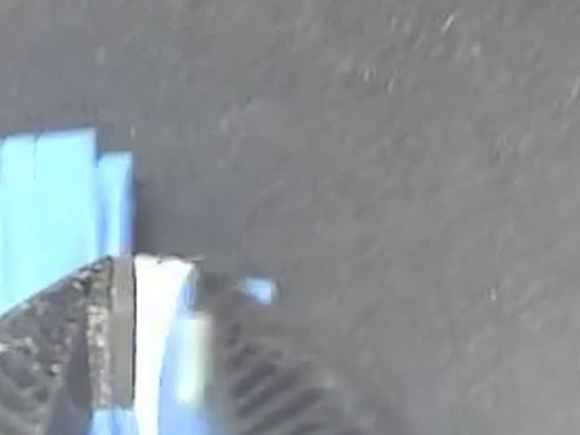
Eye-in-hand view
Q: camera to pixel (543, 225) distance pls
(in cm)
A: 18.4 centimeters
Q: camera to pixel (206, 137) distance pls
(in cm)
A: 17.8 centimeters
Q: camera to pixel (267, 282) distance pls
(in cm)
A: 18.2 centimeters
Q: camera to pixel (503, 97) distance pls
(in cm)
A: 18.1 centimeters
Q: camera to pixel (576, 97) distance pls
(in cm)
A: 18.2 centimeters
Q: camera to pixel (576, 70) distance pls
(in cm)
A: 18.1 centimeters
